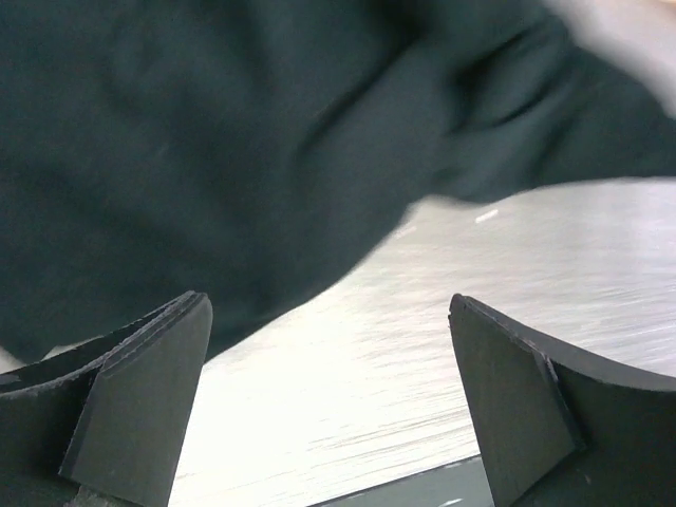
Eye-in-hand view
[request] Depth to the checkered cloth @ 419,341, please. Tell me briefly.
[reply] I'd need a view that shows the checkered cloth, and this one doesn't.
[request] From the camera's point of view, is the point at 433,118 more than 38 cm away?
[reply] No
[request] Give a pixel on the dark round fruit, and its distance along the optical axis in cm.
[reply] This photo doesn't show any dark round fruit.
